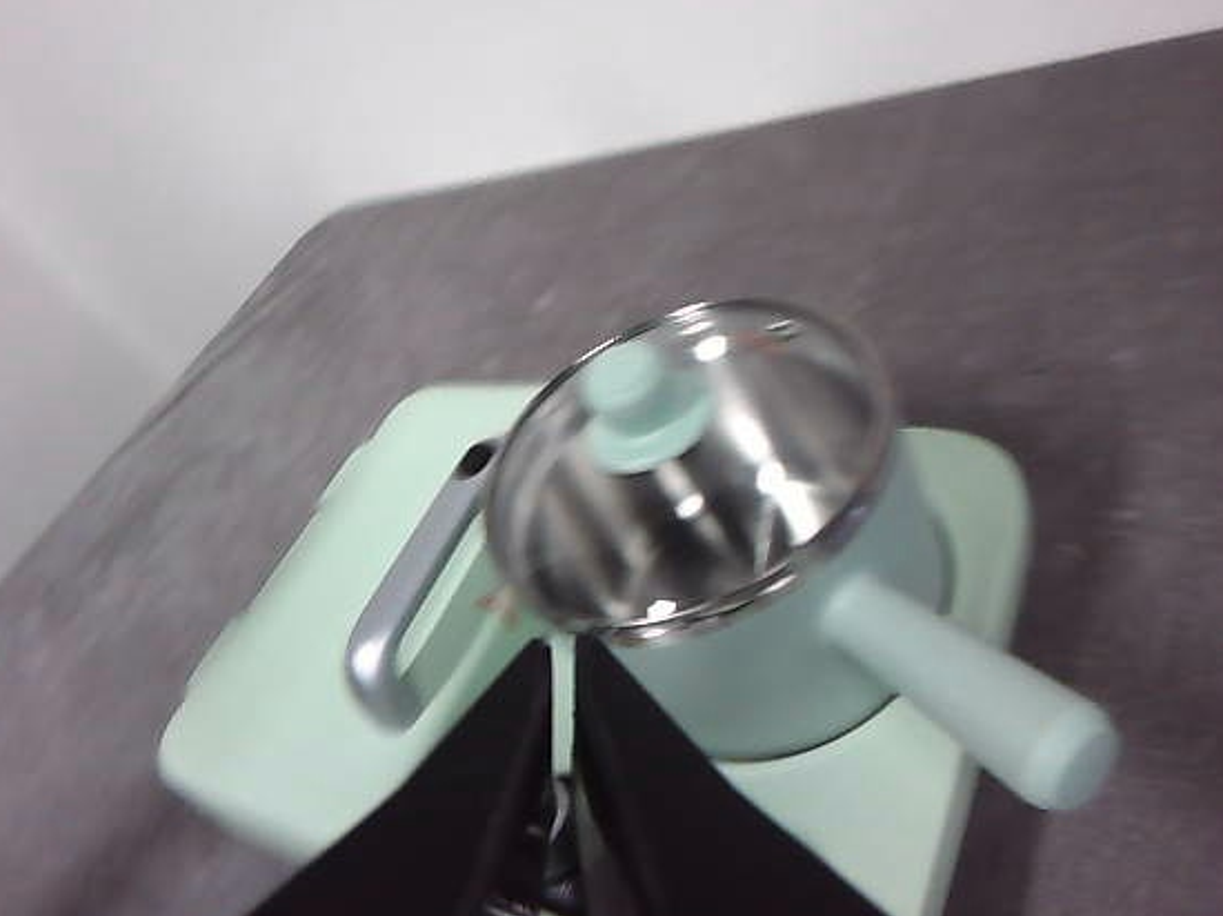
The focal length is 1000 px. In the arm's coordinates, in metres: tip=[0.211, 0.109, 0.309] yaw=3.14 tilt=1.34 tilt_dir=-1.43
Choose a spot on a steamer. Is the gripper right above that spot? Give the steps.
Steamer: at (808, 603)
Going straight down, the gripper lands: below the image
Offset right in the image ≈ 0.003 m
Offset up in the image ≈ 0.140 m
Image right, in the arm's axes = (cos(yaw), sin(yaw)) = (cos(3.14), sin(3.14)) = (-1.000, 0.002)
Image up, in the arm's axes = (-sin(yaw), cos(yaw)) = (-0.002, -1.000)
Move = offset right * image right + offset up * image up = 0.003 * (-1.000, 0.002) + 0.140 * (-0.002, -1.000) = (-0.003, -0.140) m
Target = tip + move = (0.211, 0.109) + (-0.003, -0.140) = (0.208, -0.031) m
Length of the move = sqrt((-0.003)^2 + (-0.140)^2) = 0.140 m
Lined up (within 0.02 m)? 0.140 >= 0.02, so no
